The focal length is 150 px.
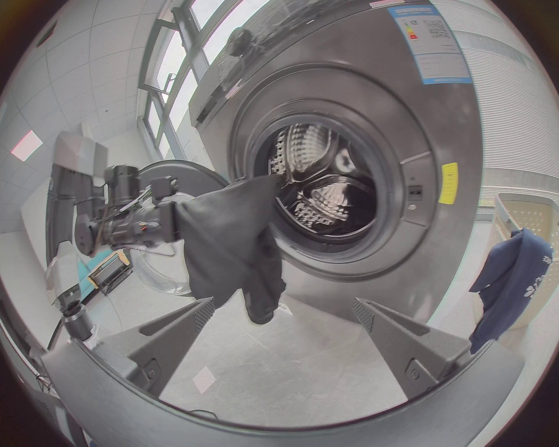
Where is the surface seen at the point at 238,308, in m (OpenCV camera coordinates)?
(-0.209, 0.427, 0.680)

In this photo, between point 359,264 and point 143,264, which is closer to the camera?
point 359,264

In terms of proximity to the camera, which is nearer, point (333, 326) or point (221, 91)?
point (221, 91)

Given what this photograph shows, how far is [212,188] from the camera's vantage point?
0.370 m

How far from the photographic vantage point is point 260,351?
45.5 cm

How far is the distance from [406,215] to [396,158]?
88 mm

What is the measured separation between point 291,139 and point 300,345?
773 millimetres

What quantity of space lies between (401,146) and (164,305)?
4.608 feet

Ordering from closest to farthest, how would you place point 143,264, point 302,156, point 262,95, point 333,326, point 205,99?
point 262,95
point 205,99
point 143,264
point 333,326
point 302,156

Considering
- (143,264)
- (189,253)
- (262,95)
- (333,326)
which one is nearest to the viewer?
(189,253)

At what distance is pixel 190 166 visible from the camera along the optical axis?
342 mm

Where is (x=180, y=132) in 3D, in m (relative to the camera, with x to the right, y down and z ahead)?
(-1.531, -1.391, 1.839)

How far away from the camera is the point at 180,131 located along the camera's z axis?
1831 millimetres

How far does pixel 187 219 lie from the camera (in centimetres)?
15.8

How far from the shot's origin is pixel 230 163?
38.1cm

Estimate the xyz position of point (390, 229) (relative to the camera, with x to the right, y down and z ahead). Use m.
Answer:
(0.183, 0.010, 0.216)

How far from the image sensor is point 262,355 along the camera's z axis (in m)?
0.440

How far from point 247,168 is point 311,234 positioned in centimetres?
24.9

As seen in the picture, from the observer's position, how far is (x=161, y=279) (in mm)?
397

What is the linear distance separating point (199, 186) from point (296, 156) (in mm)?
399

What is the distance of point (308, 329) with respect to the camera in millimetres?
483

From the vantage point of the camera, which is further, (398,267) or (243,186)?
(398,267)

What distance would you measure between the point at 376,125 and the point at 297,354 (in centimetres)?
63.2
